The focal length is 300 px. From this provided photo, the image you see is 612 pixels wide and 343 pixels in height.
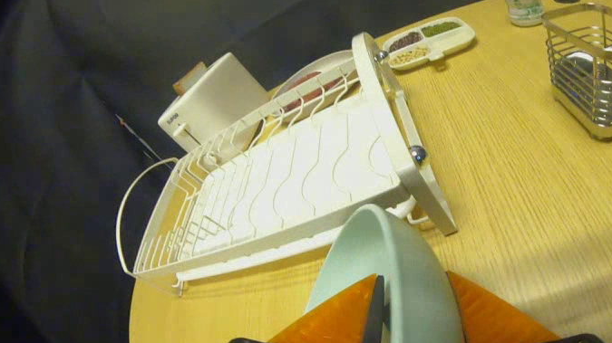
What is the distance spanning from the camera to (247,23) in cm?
71.7

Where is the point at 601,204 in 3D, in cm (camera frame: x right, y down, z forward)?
(20.3, 3.2, 13.1)

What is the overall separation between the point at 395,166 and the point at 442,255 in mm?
99

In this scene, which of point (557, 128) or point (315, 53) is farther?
point (315, 53)

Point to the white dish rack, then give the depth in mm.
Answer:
(286, 182), 407 mm

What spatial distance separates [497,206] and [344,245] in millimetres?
124

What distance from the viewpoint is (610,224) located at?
118mm

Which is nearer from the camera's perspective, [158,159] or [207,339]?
[207,339]

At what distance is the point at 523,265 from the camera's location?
0.490 ft

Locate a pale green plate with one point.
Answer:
(403,295)

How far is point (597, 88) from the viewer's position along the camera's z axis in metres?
0.14

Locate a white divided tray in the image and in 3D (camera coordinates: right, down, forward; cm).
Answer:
(430, 42), at (19.4, -25.6, 42.7)

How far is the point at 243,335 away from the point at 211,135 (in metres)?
0.38

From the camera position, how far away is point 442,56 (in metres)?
0.38

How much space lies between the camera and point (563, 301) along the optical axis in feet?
0.37

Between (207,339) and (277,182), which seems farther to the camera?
(277,182)

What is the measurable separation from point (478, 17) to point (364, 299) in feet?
2.02

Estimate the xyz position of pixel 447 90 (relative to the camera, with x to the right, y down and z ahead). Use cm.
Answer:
(17.9, -12.4, 34.3)

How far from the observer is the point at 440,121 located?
305 mm

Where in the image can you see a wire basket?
[605,71]

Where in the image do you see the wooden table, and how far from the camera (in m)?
(594, 223), 0.129 m

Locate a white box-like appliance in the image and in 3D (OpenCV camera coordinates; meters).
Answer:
[215, 96], at (-0.174, -0.148, 0.510)

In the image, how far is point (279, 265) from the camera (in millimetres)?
310
